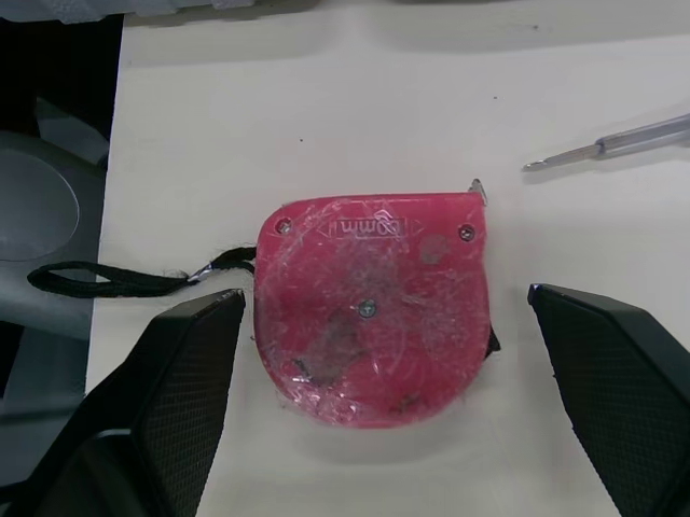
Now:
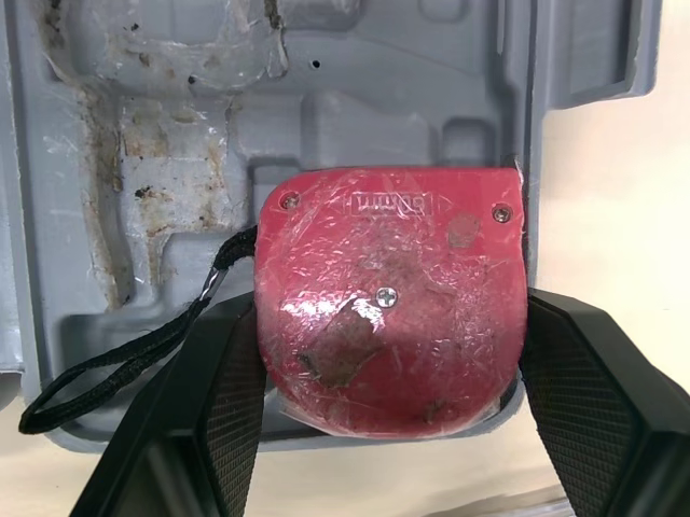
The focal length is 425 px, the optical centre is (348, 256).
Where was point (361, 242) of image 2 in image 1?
moved
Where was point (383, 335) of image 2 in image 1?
moved
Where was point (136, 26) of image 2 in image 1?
out of view
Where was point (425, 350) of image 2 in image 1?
moved
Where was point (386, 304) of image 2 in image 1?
moved
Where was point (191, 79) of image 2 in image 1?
out of view
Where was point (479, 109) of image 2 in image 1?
out of view
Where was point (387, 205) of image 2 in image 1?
moved
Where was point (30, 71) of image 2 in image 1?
out of view
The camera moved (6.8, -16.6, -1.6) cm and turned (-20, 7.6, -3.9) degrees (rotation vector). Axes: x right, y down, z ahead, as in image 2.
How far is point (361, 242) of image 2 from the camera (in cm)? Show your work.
In image 1: it moved, so can't triangulate
Depth ≈ 8.9 cm
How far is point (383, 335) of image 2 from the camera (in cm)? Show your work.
In image 1: it moved, so can't triangulate
Depth ≈ 8.4 cm
